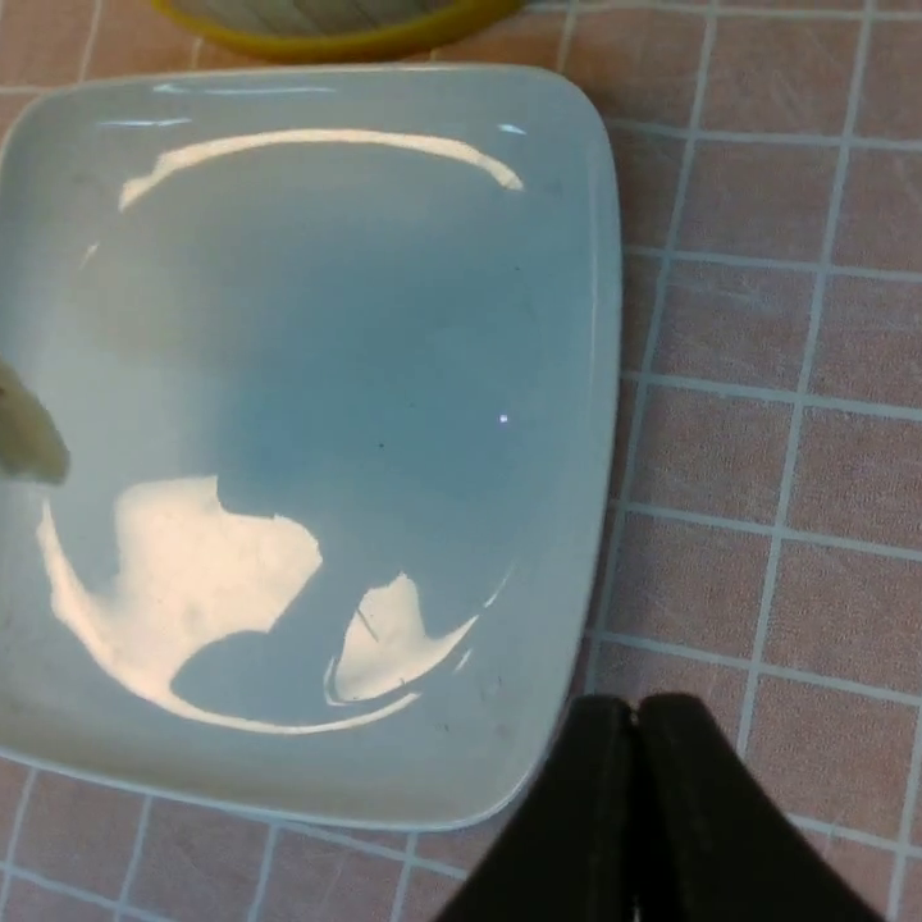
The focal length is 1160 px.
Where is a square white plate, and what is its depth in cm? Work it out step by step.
Pixel: (252, 625)
Opposite edges: (224, 804), (346, 69)
Size in the image = √((346 - 224)² + (804 - 69)²) = 745 px
Actual size ≈ 24.3 cm
Distance = focal length × actual size / size in the image = 1160 × 24.3 / 745 = 37.8 cm
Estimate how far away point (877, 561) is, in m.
0.333
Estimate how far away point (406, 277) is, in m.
0.385
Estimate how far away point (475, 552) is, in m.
0.366
